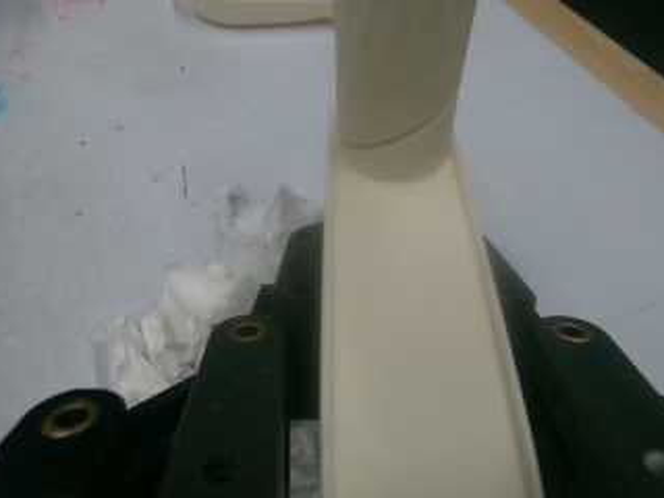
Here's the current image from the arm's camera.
1. Report the point-to-point distance between the crumpled tissue at (181, 312) and the spot at (243, 351).
around 0.108 m
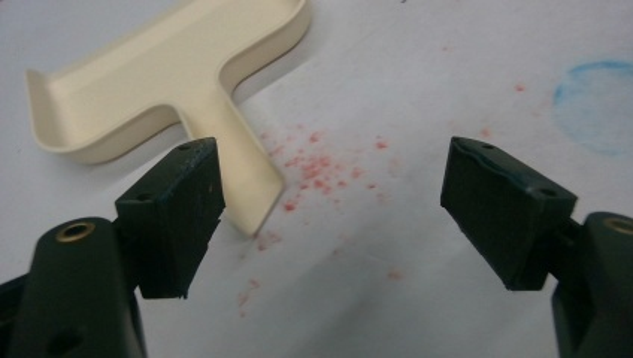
2. Report the point-to-point distance between the spot at (42, 82) and the dustpan at (172, 75).
around 0.092 m
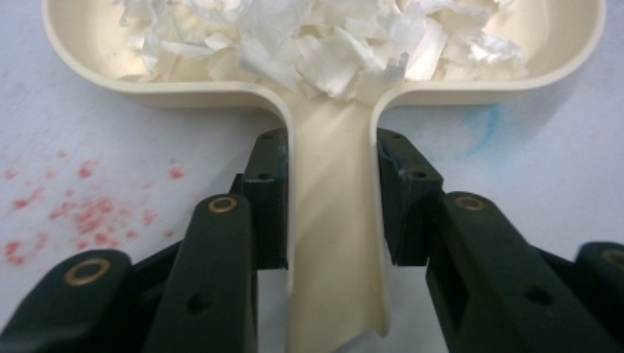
3. Report the point-to-point distance between the paper scraps at (317, 36) and the spot at (228, 171).
around 0.054 m
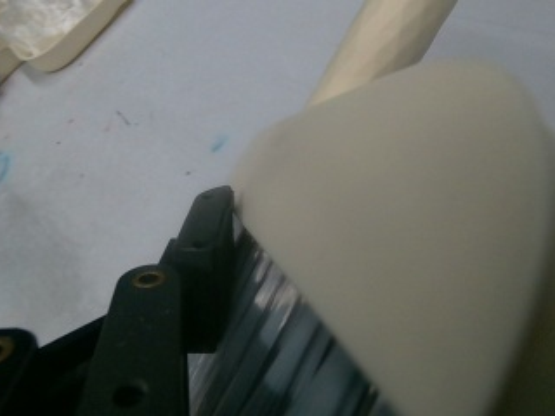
4. Report the point-to-point distance between the spot at (156, 233) and the spot at (111, 286).
around 0.036 m
